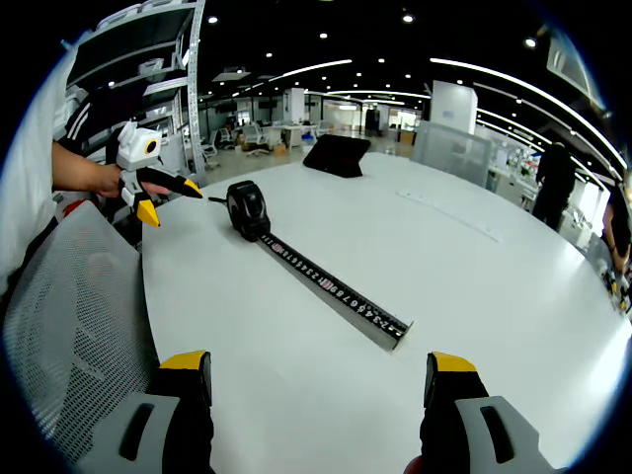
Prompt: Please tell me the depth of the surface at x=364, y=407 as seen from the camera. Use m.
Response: around 0.13 m

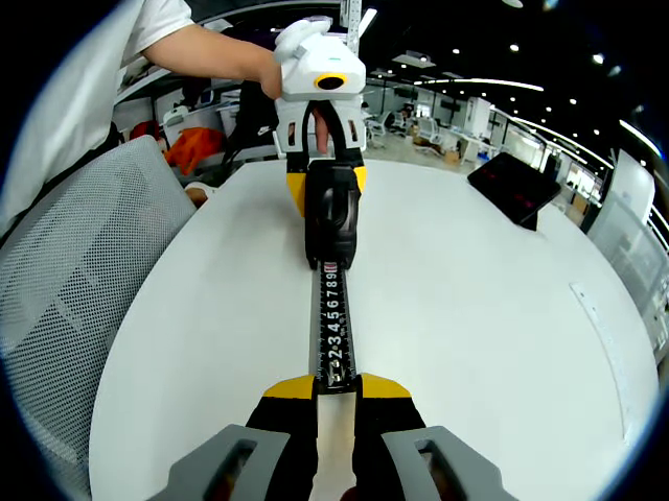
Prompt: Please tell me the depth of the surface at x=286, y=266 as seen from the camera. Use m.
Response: around 0.20 m

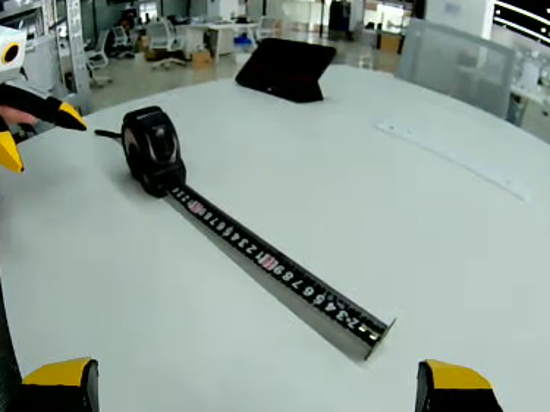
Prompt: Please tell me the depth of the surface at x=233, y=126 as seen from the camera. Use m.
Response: around 0.47 m

